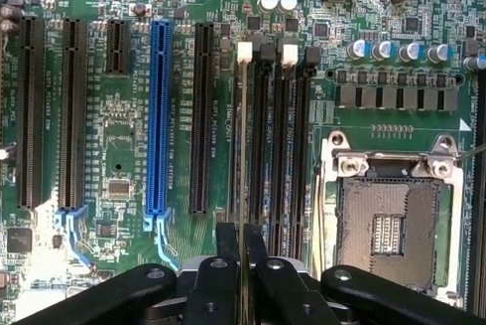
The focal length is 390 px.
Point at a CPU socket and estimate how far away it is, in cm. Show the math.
Position in the image: (393, 216)
Endpoints: (314, 215), (461, 220)
Size in the image = sqrt((461 - 314)**2 + (220 - 215)**2) = 147 px
True size ~ 7.6 cm
Depth = focal length * true size / size in the image = 390 * 7.6 / 147 = 20.2 cm
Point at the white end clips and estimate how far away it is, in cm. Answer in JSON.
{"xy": [246, 52], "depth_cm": 17.3}
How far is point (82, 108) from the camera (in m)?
0.187
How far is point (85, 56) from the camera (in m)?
0.186
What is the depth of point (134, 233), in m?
0.191
